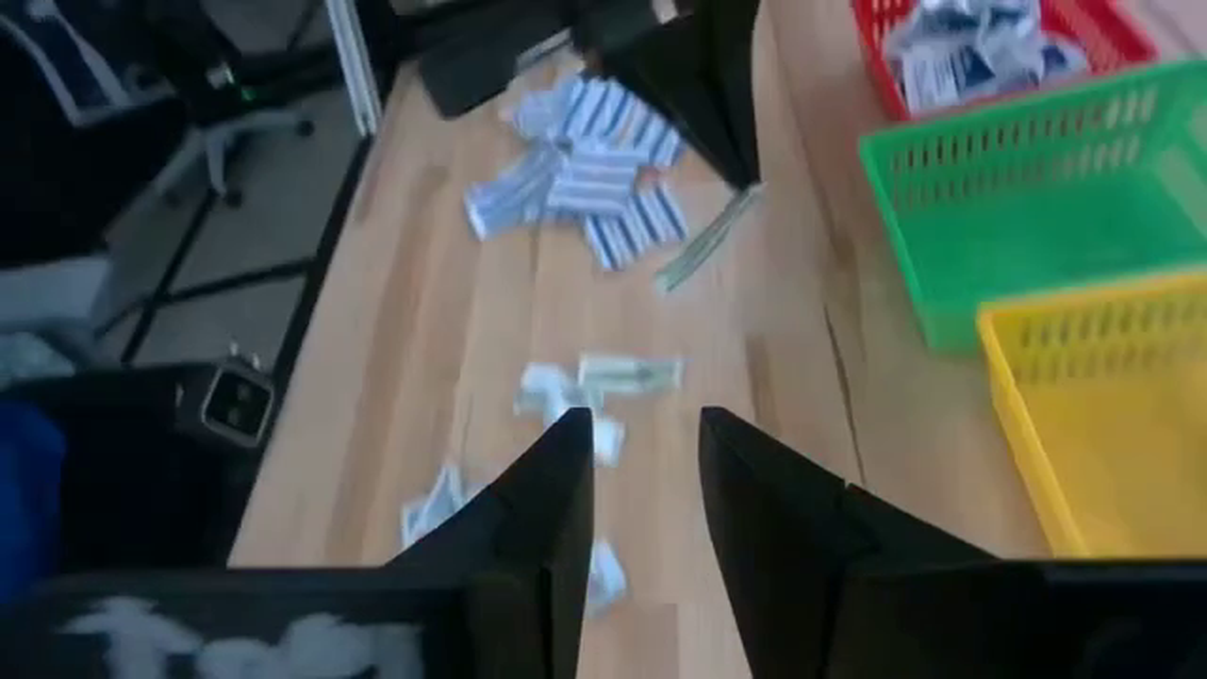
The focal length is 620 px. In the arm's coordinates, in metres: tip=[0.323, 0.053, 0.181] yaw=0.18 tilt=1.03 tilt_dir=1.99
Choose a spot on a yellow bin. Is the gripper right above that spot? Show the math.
Yellow bin: pixel (1096, 351)
Spot straight below the gripper: (794, 632)
Error right in the picture: about 0.141 m
Error up in the picture: about 0.094 m
Picture right, in the arm's axes = (cos(yaw), sin(yaw)) = (cos(0.18), sin(0.18)) = (0.984, 0.179)
Picture up, in the arm's axes = (-sin(yaw), cos(yaw)) = (-0.179, 0.984)
Move = error right * picture right + error up * picture up = 0.141 * (0.984, 0.179) + 0.094 * (-0.179, 0.984) = (0.122, 0.118) m
Goal = tip + move = (0.323, 0.053) + (0.122, 0.118) = (0.445, 0.171) m
Length of the move = sqrt(0.122^2 + 0.118^2) = 0.170 m
Lined up (within 0.02 m)? 0.170 >= 0.02, so no
